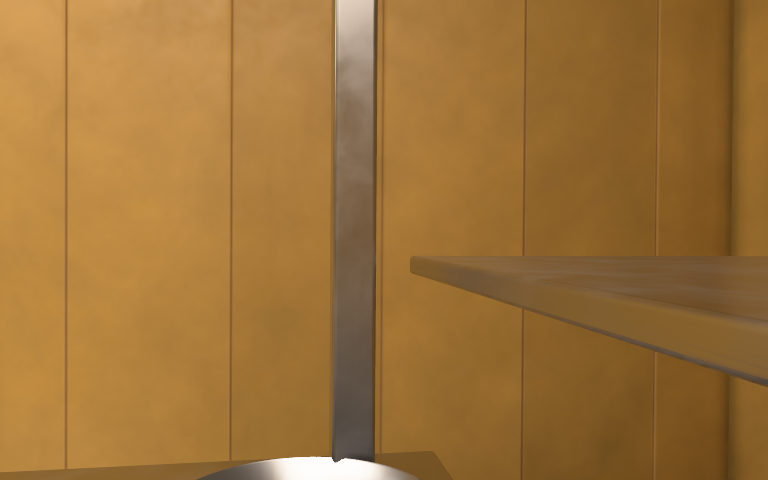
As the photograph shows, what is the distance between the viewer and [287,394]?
115.1cm

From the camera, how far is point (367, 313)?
1.859 feet

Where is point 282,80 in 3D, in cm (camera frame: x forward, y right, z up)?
(114.3, -18.6, 29.2)

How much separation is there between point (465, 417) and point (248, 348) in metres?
0.43

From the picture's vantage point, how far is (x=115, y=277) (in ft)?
3.61

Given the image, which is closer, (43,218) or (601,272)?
(601,272)

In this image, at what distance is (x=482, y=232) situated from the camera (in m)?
1.21

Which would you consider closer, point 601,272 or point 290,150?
point 601,272

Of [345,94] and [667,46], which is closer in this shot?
[345,94]

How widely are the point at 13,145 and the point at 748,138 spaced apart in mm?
1376

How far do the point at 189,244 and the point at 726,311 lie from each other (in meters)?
1.04

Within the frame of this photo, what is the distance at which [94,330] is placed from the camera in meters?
1.10

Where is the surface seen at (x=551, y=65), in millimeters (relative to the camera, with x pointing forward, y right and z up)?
(1224, 329, 343)

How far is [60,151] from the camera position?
3.557 feet

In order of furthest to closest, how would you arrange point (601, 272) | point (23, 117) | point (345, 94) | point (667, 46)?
point (667, 46) > point (23, 117) > point (345, 94) > point (601, 272)

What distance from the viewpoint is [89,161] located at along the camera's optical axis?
109.2 cm

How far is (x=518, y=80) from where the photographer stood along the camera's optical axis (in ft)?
3.98

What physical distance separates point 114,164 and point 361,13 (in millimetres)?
706

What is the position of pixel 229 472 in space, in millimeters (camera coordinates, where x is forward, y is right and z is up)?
(537, -133, -200)

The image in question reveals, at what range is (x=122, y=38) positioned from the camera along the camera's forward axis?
1.10 m

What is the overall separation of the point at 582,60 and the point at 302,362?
801mm

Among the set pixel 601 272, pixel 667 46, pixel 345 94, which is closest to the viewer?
pixel 601 272

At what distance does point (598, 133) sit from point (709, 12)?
0.35 m
